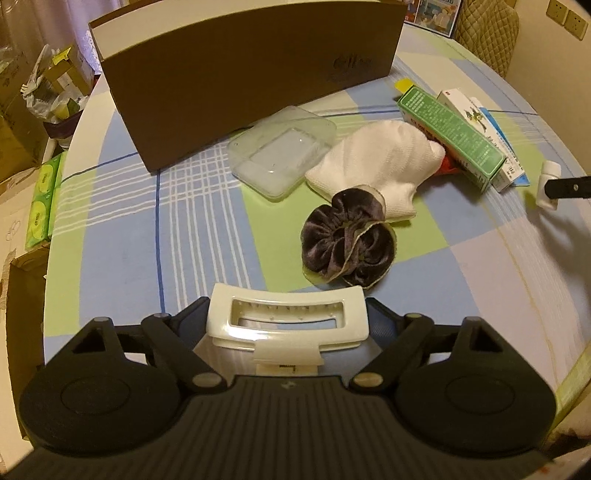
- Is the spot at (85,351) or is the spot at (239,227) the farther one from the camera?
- The spot at (239,227)
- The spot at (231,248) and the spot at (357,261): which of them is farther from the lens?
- The spot at (231,248)
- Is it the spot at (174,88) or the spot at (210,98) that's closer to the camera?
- The spot at (174,88)
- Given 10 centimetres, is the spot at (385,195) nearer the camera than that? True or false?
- False
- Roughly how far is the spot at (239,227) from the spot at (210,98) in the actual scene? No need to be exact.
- About 11 centimetres
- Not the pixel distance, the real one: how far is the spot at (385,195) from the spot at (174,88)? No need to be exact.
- About 18 centimetres
